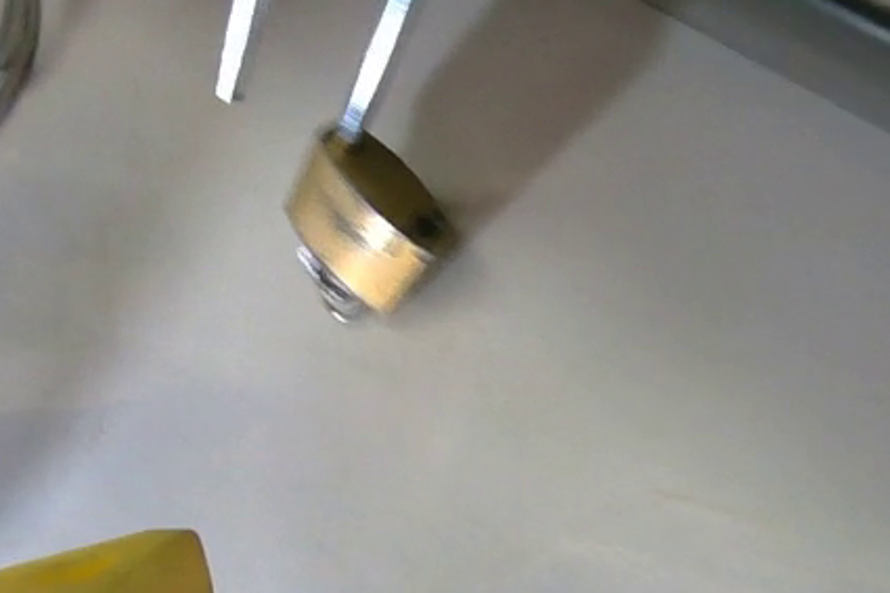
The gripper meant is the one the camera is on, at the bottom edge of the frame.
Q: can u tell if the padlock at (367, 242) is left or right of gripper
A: left
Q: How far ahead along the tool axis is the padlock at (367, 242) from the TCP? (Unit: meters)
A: 0.066 m
